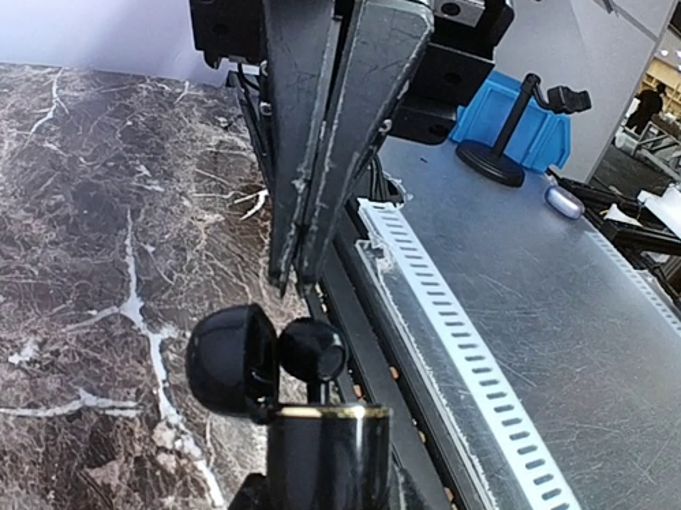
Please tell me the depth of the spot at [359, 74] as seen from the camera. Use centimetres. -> 11.1 cm
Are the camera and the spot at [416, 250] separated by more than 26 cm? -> yes
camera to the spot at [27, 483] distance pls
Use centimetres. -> 15.1 cm
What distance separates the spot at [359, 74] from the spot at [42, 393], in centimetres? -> 20.0 cm
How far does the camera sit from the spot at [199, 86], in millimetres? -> 561 mm
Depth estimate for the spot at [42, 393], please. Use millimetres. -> 187 mm
